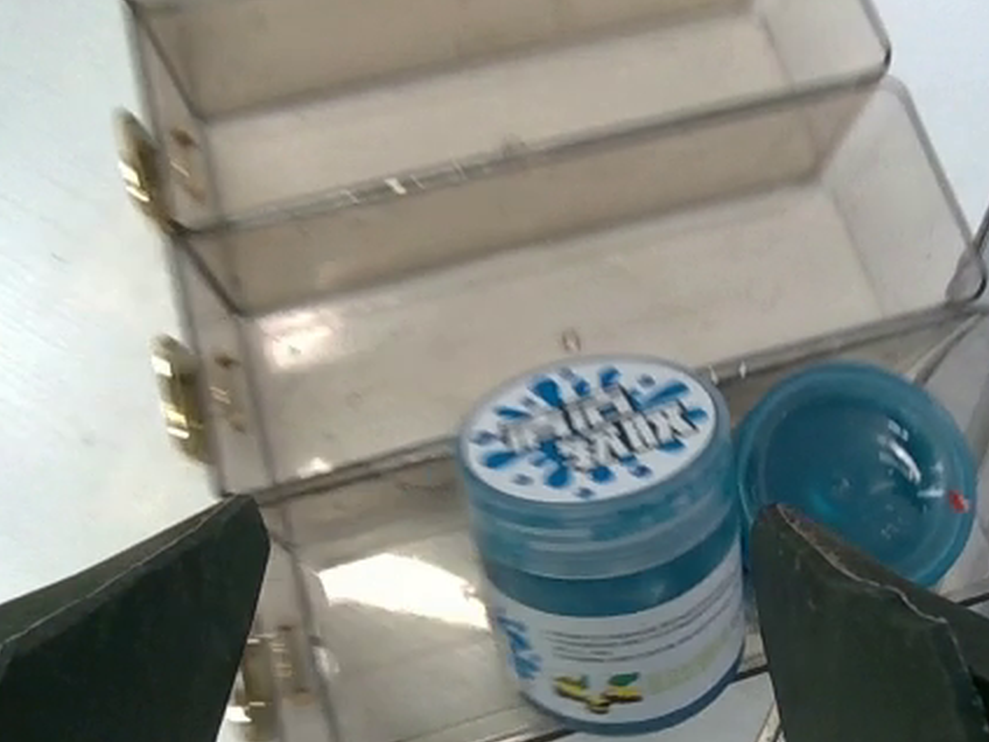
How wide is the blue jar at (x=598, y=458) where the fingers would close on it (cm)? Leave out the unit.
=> 6.0
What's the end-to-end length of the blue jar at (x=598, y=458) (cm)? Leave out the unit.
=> 9.1
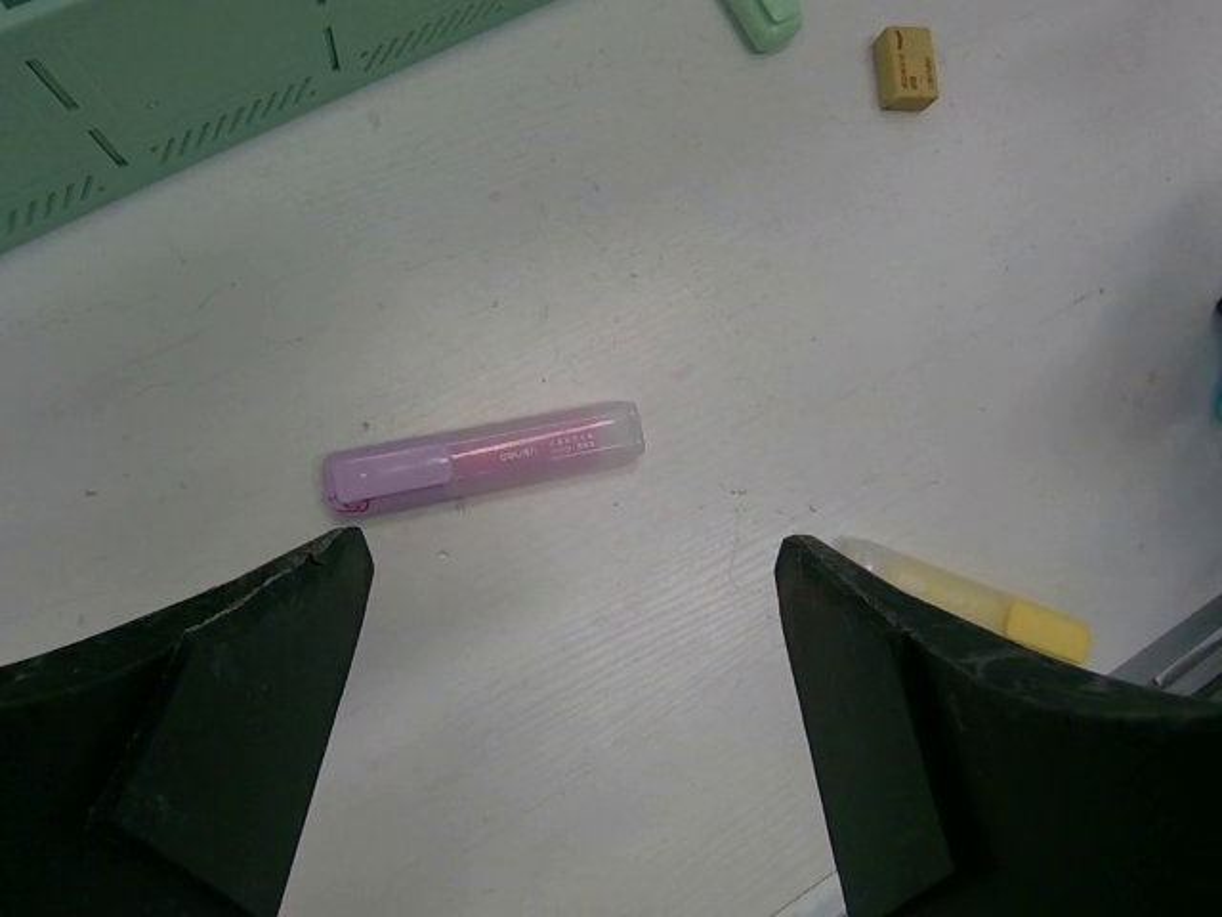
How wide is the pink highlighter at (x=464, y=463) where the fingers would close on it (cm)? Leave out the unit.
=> 2.5
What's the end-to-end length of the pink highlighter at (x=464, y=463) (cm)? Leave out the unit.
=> 11.7
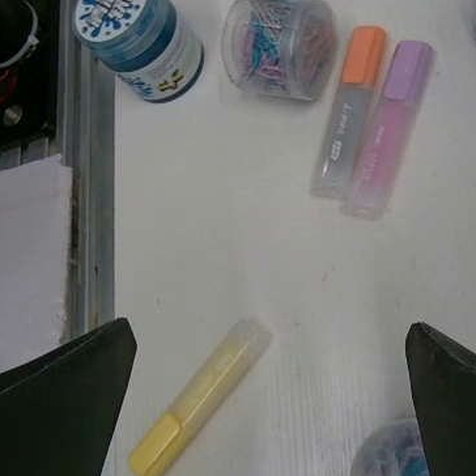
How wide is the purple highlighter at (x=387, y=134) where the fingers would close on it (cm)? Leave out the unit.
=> 2.4
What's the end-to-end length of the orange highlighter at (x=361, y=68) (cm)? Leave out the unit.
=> 11.3
